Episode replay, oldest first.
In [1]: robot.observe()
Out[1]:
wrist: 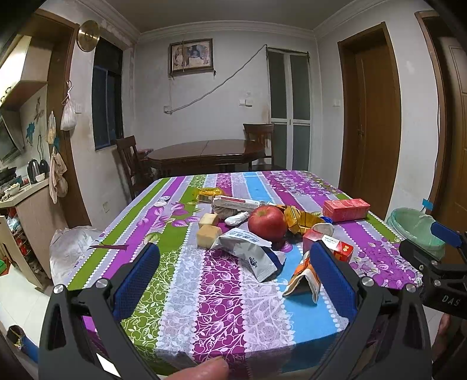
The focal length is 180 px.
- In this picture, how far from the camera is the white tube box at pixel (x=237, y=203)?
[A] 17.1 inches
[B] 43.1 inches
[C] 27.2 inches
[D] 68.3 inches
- A
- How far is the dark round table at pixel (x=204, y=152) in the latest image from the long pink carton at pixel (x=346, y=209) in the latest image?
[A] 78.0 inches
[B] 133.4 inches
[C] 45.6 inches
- C
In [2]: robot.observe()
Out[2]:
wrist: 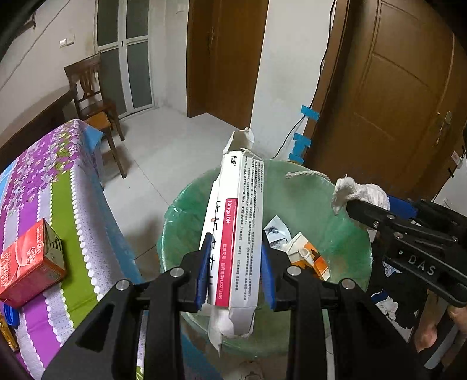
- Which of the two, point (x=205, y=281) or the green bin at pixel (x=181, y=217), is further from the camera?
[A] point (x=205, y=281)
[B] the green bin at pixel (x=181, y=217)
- B
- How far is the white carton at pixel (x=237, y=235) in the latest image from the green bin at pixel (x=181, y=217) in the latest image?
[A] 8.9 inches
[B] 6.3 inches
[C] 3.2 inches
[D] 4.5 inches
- D
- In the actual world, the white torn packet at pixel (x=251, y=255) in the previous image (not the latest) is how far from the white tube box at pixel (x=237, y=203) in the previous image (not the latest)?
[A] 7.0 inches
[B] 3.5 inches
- A
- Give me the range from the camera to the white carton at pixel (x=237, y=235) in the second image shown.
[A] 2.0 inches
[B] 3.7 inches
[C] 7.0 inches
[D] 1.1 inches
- B
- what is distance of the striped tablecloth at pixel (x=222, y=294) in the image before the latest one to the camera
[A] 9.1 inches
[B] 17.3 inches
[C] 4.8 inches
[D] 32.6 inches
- A
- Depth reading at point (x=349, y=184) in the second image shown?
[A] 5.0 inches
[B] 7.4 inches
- A
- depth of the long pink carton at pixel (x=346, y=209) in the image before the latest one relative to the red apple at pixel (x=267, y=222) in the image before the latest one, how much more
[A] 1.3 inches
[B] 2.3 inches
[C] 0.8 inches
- B
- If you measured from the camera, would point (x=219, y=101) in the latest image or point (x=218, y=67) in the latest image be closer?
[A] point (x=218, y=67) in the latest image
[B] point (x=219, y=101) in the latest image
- A
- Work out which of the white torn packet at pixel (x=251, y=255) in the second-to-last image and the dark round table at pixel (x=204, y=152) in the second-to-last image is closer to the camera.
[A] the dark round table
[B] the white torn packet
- B
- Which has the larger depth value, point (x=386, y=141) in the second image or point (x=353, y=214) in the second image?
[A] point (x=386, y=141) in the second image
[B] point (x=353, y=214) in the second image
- A
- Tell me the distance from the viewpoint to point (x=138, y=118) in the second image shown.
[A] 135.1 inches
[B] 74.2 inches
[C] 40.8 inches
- B
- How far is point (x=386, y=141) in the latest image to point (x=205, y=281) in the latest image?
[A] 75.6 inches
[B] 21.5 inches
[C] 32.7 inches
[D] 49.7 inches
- D
